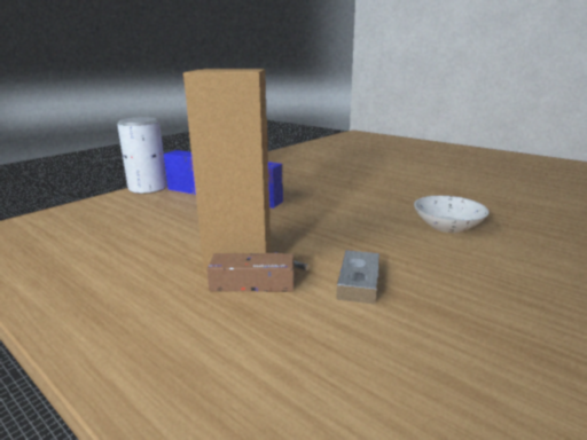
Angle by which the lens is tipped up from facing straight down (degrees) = 67 degrees
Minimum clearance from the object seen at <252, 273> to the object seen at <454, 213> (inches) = 8.1 in
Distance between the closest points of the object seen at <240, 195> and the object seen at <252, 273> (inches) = 0.3 in
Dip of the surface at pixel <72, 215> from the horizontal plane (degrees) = 0 degrees
